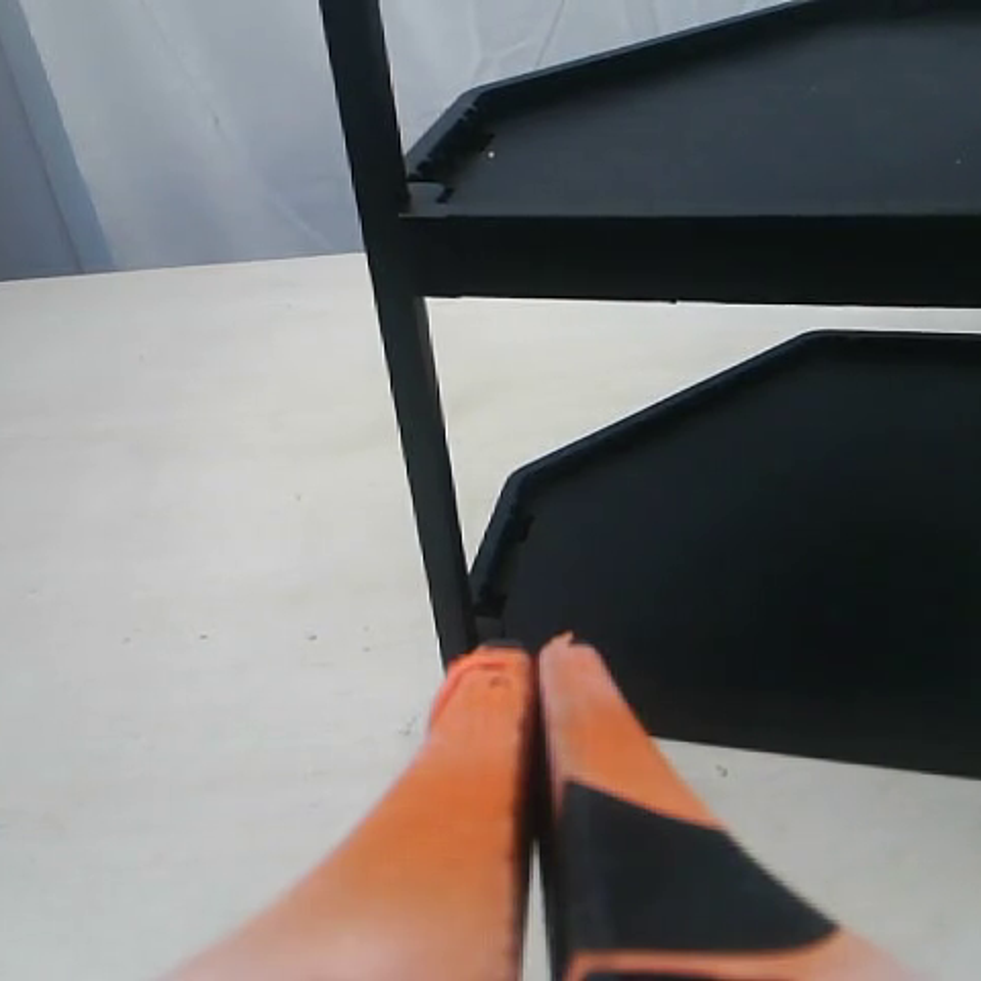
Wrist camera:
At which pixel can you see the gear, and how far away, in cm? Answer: not in the image
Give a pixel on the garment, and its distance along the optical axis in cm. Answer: can't see any garment
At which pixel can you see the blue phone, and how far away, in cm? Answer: no blue phone visible
